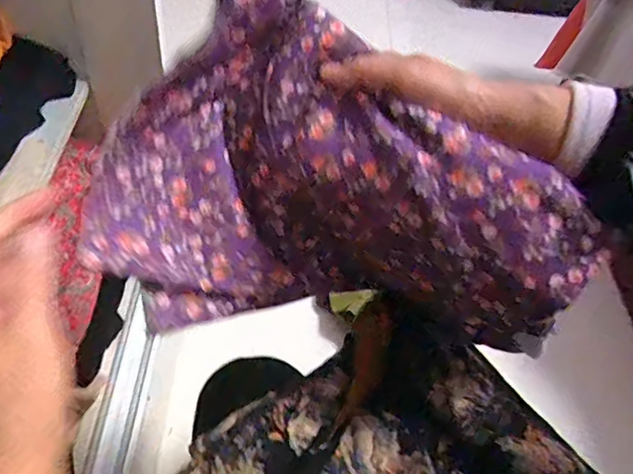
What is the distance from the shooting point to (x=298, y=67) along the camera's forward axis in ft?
1.131

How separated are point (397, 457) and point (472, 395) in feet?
0.255

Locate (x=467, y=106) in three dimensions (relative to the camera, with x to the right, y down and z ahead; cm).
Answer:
(9.1, -7.9, 32.3)

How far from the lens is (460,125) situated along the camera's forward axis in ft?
1.061

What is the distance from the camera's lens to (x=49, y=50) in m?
0.595

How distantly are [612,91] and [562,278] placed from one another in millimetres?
117

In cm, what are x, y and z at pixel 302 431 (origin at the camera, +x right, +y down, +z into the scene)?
(-1.1, 15.6, 43.1)

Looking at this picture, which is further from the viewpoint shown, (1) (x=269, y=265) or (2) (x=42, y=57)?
(2) (x=42, y=57)

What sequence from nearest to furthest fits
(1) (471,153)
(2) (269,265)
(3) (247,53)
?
(1) (471,153)
(3) (247,53)
(2) (269,265)

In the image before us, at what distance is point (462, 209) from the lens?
0.324m

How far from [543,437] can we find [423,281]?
16.5cm

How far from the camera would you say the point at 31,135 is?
550 mm

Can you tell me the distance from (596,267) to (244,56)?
26.0 cm

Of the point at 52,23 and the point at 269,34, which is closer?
the point at 269,34

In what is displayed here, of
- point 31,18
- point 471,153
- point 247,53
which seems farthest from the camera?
point 31,18

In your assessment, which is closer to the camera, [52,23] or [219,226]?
[219,226]

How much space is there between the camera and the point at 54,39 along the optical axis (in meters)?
0.590

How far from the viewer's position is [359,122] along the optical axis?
33.5 cm

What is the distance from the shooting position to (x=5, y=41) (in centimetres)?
56.5

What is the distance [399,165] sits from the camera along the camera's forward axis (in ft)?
1.064

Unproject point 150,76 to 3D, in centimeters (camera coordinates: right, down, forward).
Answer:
(-20.3, -19.7, 63.7)

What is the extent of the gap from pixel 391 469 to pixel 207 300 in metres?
0.199

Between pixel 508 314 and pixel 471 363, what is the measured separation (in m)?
0.113
